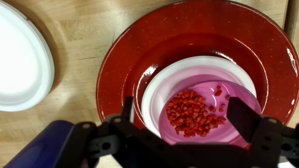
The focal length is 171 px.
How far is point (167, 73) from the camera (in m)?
0.219
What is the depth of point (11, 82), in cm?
24.2
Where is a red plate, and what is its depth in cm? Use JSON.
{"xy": [198, 18], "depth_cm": 19.1}
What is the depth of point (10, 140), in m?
0.299
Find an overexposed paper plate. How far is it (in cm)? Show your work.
Location: (16, 58)
Endpoints: (27, 18), (27, 109)
Size in the image = 109 - 18 = 91 px
Real size: about 12.4 cm
Distance from the camera = focal length * real size / size in the image = 171 * 12.4 / 91 = 23.3 cm
